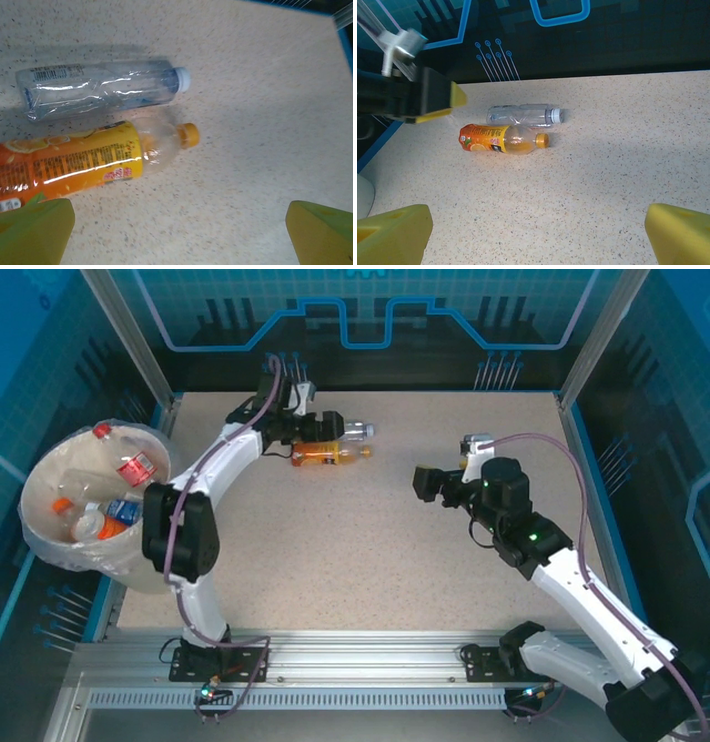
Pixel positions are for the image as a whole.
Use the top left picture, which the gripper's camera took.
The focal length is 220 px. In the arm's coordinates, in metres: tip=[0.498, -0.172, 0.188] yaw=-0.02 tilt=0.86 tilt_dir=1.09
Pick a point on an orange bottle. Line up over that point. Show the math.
Orange bottle: at (83, 162)
Spot straight below the gripper: (110, 199)
Offset right in the picture ≈ -0.036 m
Offset up in the picture ≈ 0.032 m
Picture right, in the arm's axes = (cos(yaw), sin(yaw)) = (cos(-0.02), sin(-0.02)) = (1.000, -0.020)
Picture up, in the arm's axes = (-sin(yaw), cos(yaw)) = (0.020, 1.000)
Move = offset right × picture right + offset up × picture up = -0.036 × (1.000, -0.020) + 0.032 × (0.020, 1.000) = (-0.035, 0.033) m
Goal = tip + move = (0.498, -0.172) + (-0.035, 0.033) = (0.463, -0.139) m
Distance to move = √((-0.035)² + 0.033²) = 0.048 m
Already lined up (within 0.02 m)? 0.048 ≥ 0.02, so no
